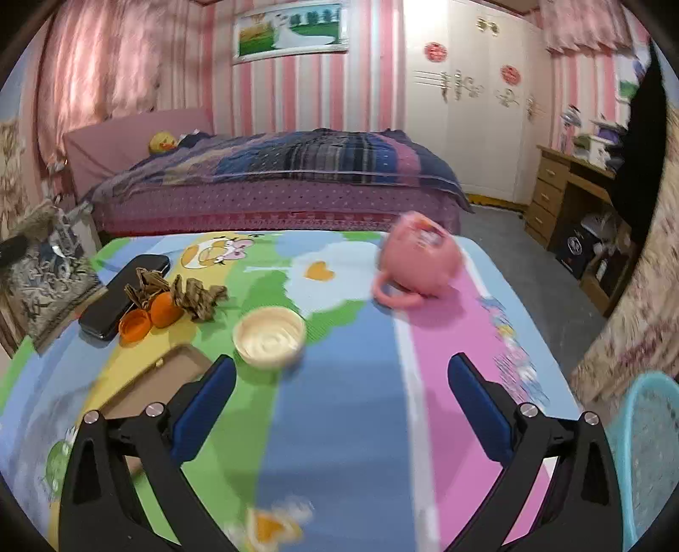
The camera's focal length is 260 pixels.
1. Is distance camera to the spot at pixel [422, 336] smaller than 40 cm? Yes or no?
Yes.
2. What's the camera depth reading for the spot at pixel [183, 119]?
The distance between the lens and the spot at pixel [183, 119] is 200.8 cm.
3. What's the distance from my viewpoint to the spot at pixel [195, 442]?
In camera coordinates, the spot at pixel [195, 442] has a depth of 6.3 cm.
